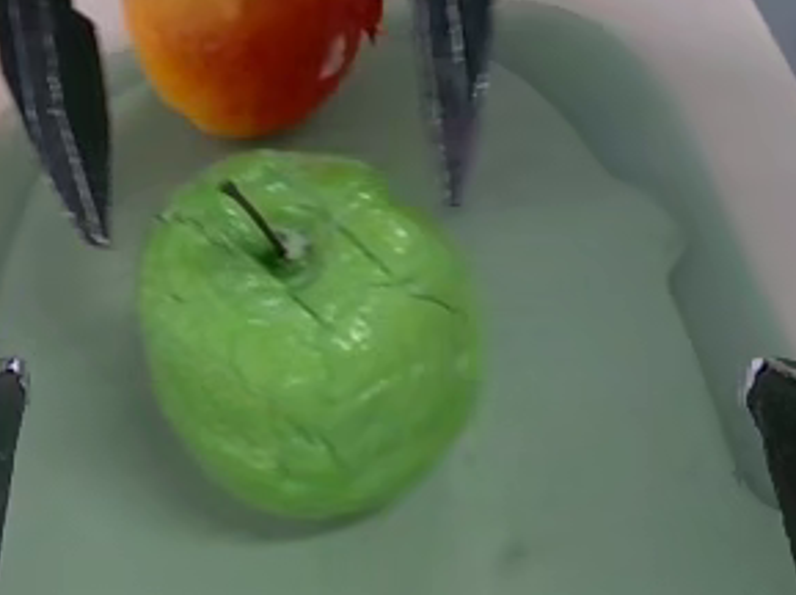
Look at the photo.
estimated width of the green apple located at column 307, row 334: 7.3 cm
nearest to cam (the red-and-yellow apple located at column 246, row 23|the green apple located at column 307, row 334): The green apple
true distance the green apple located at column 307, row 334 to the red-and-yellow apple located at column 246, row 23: 11.7 cm
